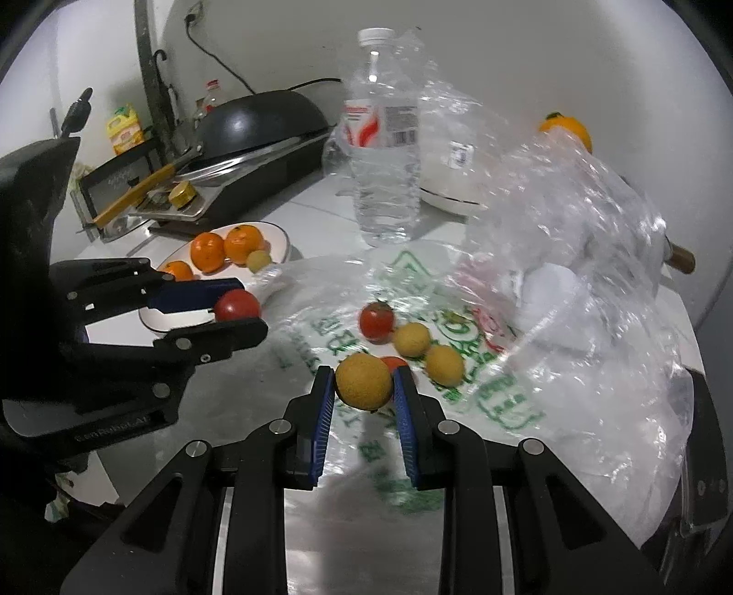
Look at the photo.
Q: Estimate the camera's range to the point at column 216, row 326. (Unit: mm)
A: 122
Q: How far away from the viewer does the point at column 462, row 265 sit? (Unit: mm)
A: 191
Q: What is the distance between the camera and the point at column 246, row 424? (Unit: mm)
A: 163
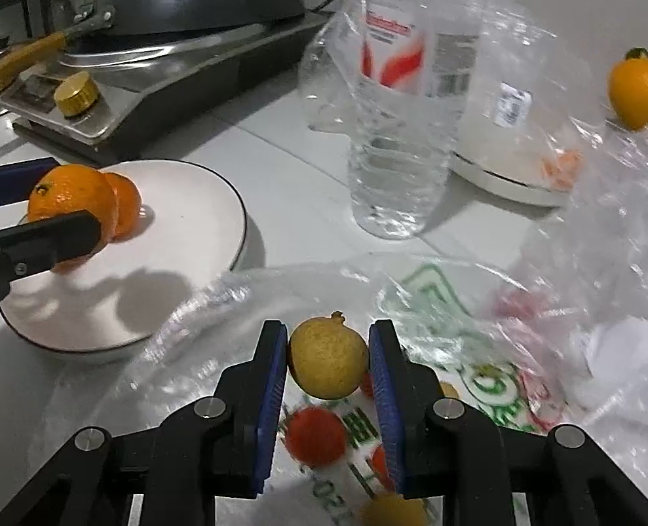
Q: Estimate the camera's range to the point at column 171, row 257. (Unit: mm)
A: 253
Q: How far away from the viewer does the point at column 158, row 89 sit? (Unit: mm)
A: 293
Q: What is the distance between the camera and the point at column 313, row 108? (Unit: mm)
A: 436
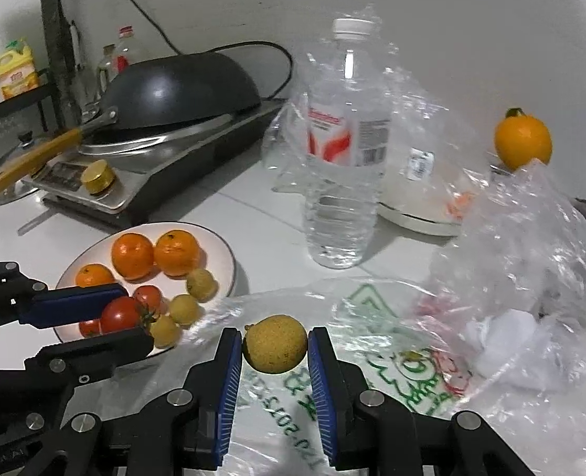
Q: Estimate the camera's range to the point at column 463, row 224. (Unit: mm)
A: 217
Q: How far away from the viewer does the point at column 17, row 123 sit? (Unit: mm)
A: 822
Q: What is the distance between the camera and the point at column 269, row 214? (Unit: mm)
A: 400
